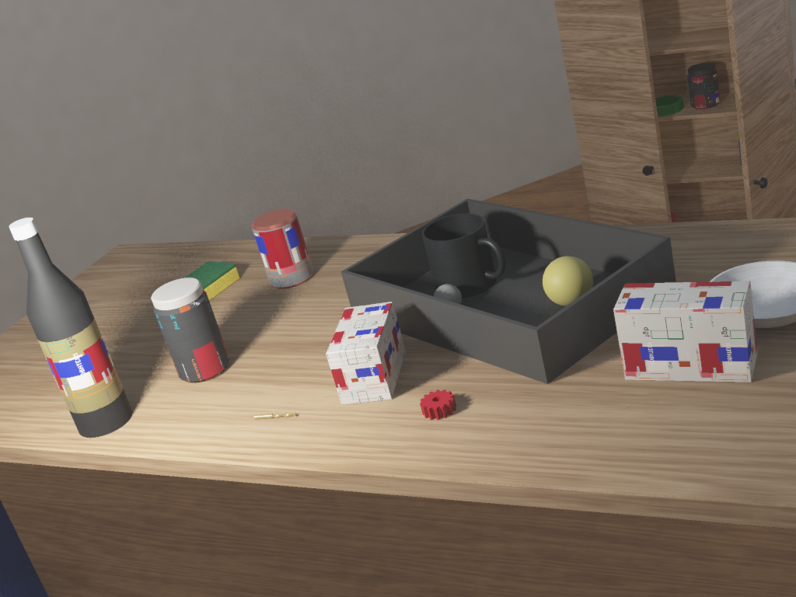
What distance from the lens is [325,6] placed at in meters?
3.72

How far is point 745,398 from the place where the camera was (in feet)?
3.84

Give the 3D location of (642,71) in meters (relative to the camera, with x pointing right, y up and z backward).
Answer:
(0.627, 0.583, -2.754)

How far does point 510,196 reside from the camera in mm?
4172

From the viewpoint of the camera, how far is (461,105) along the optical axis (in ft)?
13.21

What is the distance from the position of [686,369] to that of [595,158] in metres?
1.88

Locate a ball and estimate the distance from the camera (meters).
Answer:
[567,280], 1.400 meters

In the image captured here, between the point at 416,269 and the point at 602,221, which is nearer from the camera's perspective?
the point at 416,269

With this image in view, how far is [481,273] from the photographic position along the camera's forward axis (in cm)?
152.5

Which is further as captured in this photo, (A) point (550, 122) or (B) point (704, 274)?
(A) point (550, 122)

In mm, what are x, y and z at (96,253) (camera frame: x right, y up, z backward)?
(-1056, 156, -3755)

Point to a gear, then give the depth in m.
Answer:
[438, 404], 1.276 m

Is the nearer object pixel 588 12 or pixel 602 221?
pixel 588 12

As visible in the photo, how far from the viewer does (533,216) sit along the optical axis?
156.3 centimetres

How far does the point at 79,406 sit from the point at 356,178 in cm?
265.5

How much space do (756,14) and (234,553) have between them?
1788 millimetres

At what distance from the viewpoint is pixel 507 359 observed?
1.33 meters

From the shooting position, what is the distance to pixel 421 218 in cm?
413.7

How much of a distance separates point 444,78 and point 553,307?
265.0 cm
